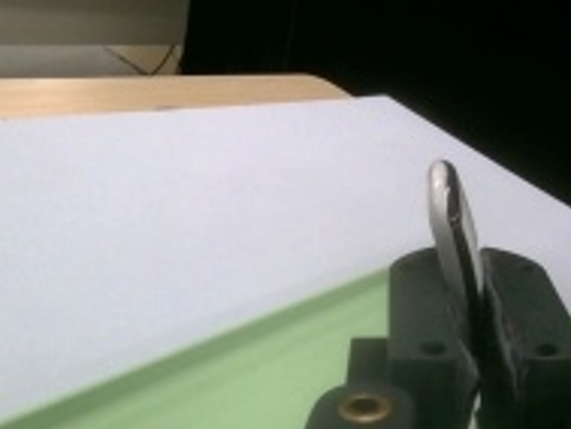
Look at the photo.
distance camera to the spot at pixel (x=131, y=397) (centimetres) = 27.0
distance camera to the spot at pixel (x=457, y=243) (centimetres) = 9.4
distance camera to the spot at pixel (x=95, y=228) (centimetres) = 37.1
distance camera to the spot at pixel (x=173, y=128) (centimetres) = 49.8
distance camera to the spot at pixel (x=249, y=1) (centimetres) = 146.6
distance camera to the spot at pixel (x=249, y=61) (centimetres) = 155.4
